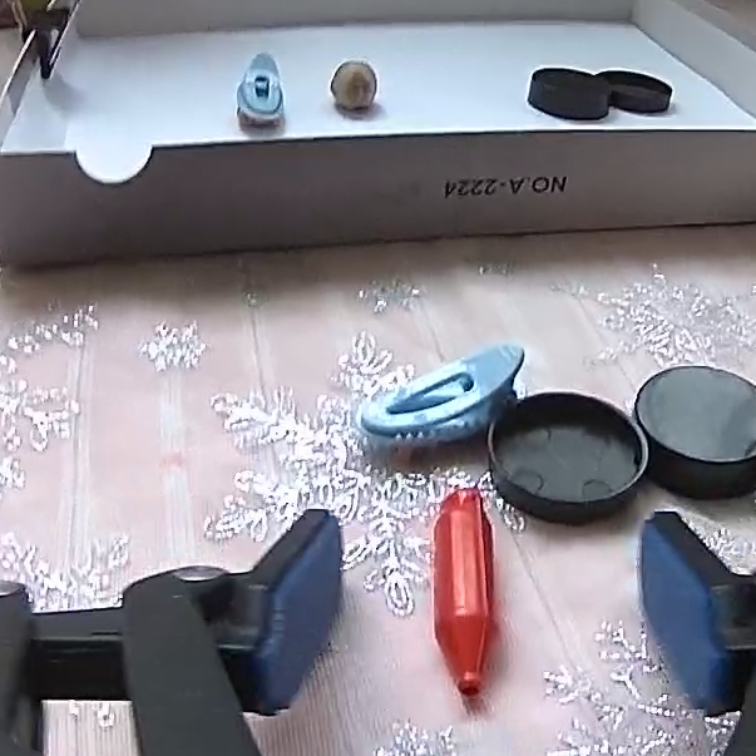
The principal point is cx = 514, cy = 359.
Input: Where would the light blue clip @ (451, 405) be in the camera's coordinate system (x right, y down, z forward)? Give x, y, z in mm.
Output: (-10, 21, 196)
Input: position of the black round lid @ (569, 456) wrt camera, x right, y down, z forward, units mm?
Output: (15, 32, 196)
